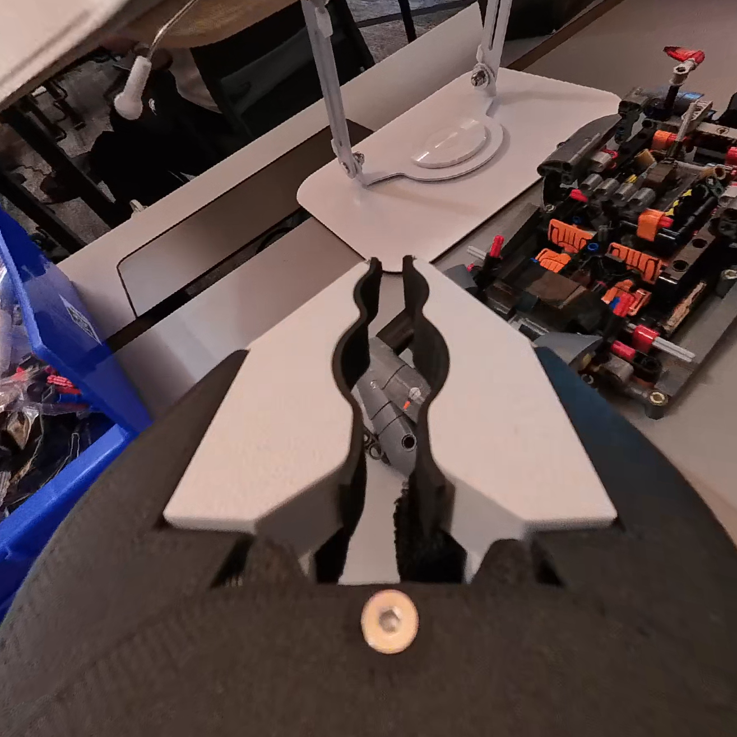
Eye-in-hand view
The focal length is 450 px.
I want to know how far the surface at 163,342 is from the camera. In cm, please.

32.5 centimetres

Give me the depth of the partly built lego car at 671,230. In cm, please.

18.3 centimetres

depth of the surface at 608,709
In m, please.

0.047 metres

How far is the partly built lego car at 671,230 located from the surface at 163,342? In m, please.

0.312 metres

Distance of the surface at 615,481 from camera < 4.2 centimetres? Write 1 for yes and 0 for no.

0

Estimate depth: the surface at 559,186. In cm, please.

24.8 centimetres

